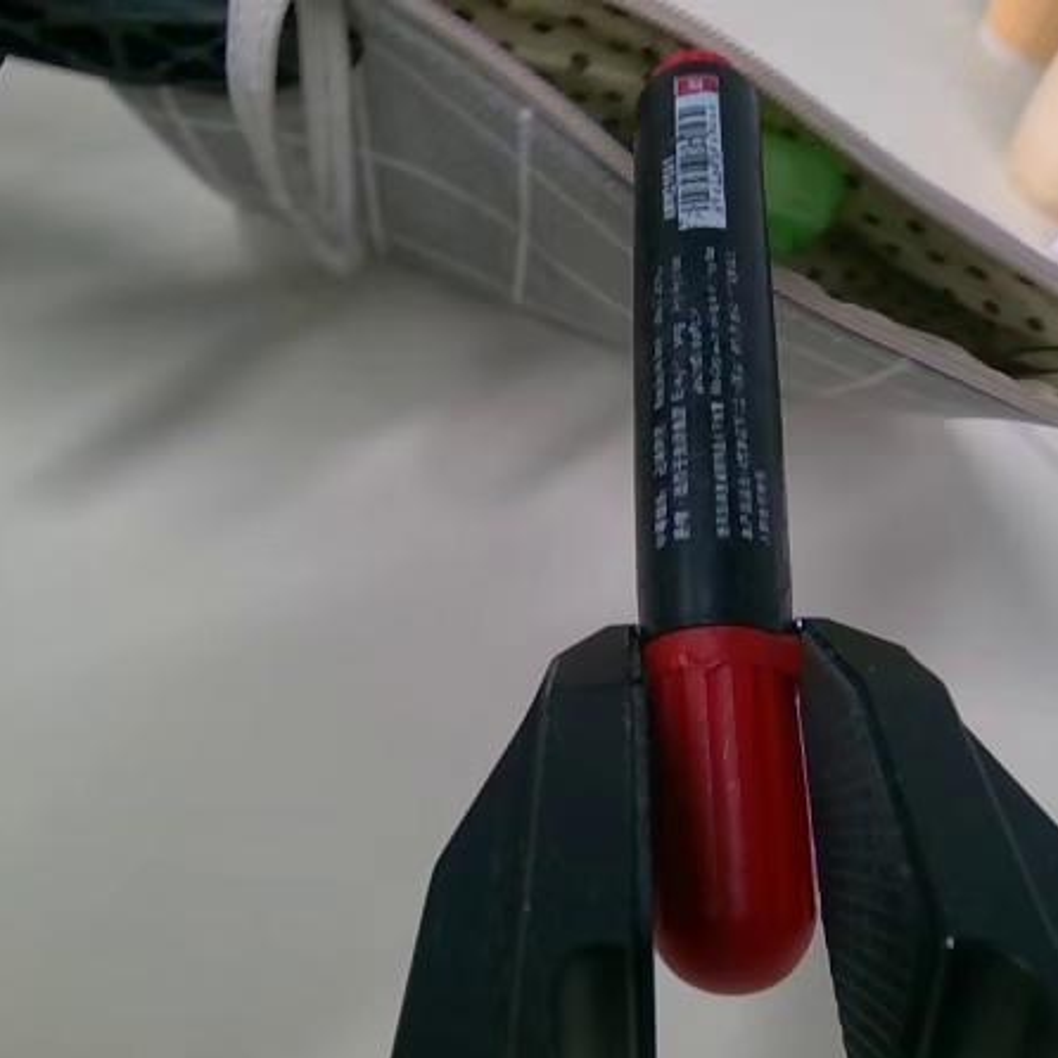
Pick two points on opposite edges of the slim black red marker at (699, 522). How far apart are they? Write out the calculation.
Actual size ~ 1.5 cm
Endpoints: (638, 525), (783, 518)
Apparent size = sqrt((783 - 638)**2 + (525 - 518)**2) = 145 px
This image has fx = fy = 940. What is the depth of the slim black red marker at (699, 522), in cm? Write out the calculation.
Distance = focal length * actual size / apparent size = 940 * 1.5 / 145 = 9.7 cm
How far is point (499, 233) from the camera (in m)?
0.210
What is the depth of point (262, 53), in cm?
15.3
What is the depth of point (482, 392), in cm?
25.0
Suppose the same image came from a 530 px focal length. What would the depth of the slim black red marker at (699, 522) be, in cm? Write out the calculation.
Distance = focal length * actual size / apparent size = 530 * 1.5 / 145 = 5.5 cm
